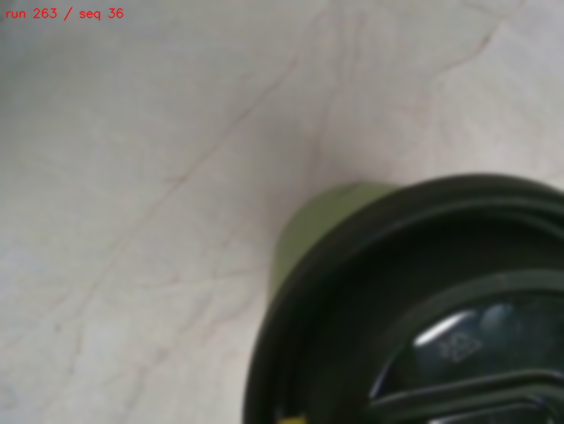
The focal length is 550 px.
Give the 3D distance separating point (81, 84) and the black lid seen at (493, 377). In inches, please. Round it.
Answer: 7
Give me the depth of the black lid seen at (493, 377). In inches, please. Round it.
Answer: 3
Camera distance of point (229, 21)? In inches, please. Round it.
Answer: 8
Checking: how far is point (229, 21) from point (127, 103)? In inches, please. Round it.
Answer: 2
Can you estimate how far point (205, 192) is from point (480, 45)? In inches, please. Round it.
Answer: 5
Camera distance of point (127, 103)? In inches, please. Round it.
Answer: 8
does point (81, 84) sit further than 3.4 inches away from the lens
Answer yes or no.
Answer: Yes
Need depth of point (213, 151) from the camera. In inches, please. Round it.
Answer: 8
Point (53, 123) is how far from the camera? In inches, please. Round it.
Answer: 8
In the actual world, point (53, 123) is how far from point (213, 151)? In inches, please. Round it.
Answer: 2
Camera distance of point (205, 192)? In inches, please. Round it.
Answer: 8
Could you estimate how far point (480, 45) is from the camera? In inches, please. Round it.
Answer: 8
